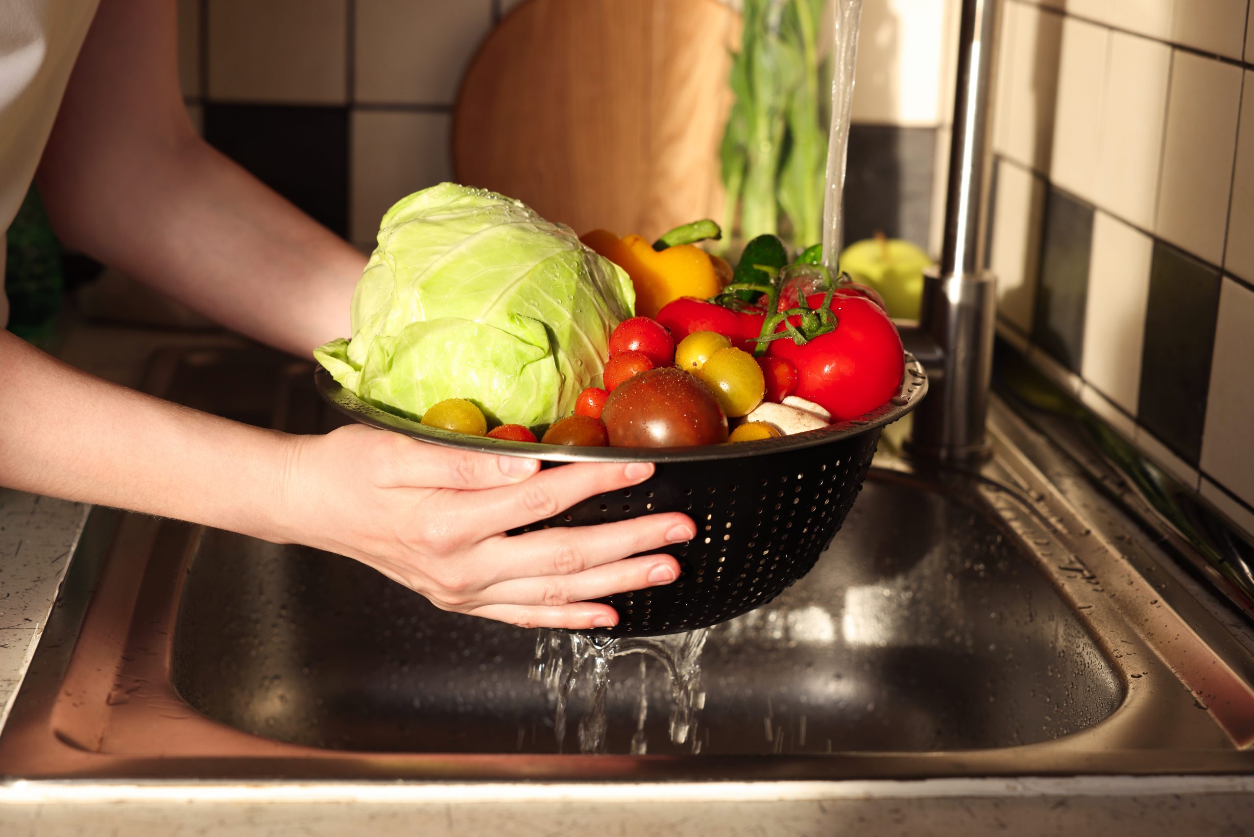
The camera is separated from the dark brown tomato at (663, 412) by 703 mm.
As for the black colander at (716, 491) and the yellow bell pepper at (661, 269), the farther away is the yellow bell pepper.
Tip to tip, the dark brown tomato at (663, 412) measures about 49 mm.
